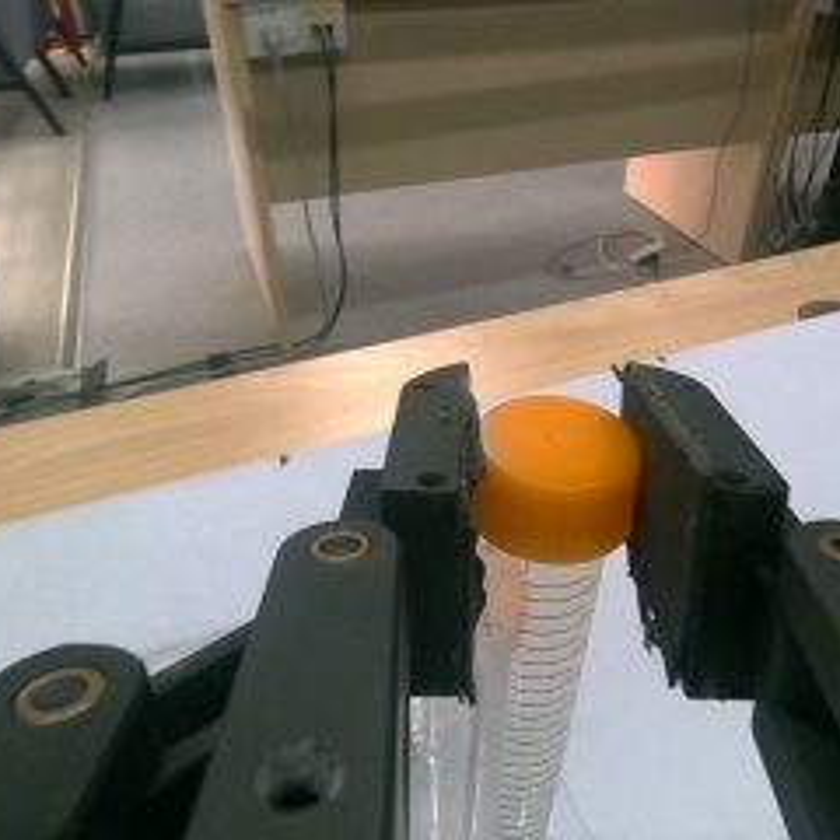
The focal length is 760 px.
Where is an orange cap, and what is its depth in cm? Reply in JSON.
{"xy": [558, 484], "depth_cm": 9.2}
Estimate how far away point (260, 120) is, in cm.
135.9
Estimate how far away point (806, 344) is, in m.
0.411
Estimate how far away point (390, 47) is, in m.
1.351
